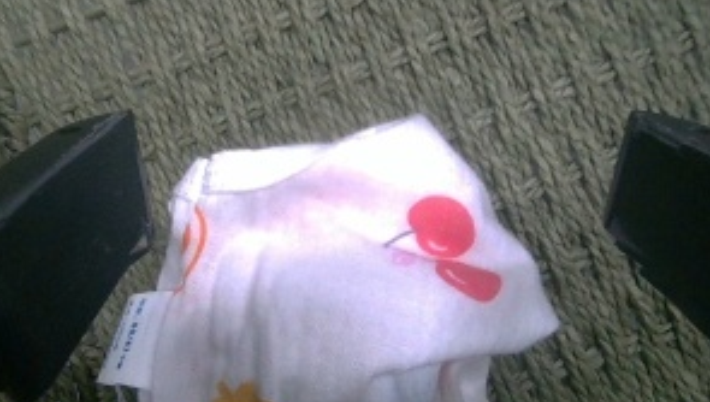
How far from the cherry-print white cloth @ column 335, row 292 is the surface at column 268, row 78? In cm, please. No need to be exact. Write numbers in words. eight centimetres
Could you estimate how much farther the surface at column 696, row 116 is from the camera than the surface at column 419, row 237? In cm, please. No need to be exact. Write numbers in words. four centimetres
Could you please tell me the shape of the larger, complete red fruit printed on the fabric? It is roundish, almost like a circle.
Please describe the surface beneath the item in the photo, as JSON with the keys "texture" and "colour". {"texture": "woven", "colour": "greyish-green"}
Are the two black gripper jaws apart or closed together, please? Apart, on either side
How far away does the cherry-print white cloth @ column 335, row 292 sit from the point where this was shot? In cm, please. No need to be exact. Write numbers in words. eleven centimetres
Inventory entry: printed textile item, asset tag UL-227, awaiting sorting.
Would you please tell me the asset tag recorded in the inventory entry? The recorded asset tag is UL-227.
